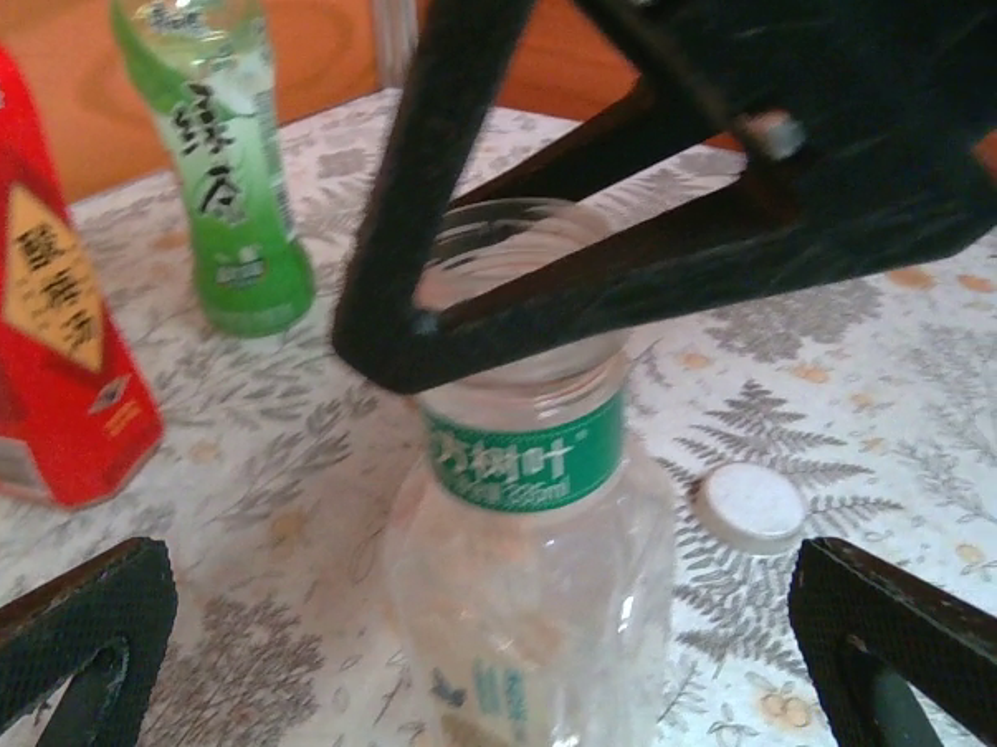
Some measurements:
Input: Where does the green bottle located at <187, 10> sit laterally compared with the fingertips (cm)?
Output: 12.1cm to the left
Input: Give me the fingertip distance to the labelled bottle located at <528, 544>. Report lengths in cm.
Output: 2.9cm
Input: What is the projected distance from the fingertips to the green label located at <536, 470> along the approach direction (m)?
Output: 0.021m
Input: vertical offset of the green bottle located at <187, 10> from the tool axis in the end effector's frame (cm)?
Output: 8.0cm up
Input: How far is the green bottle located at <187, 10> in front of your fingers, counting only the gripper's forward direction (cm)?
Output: 22.9cm
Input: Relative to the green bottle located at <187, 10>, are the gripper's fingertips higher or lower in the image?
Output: lower
